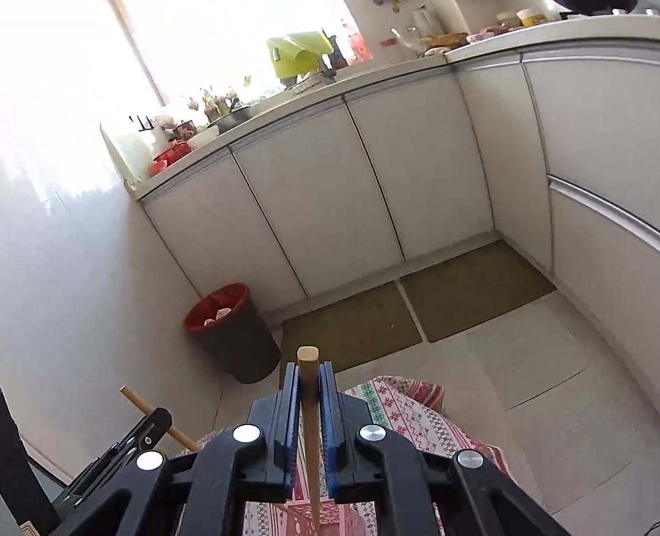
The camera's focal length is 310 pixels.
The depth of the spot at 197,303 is 114.9cm.
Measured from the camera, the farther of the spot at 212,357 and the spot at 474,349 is the spot at 212,357.
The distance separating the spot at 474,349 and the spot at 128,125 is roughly 152.3cm.
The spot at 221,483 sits 5.5cm from the camera.
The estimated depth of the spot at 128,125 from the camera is 101.9cm.
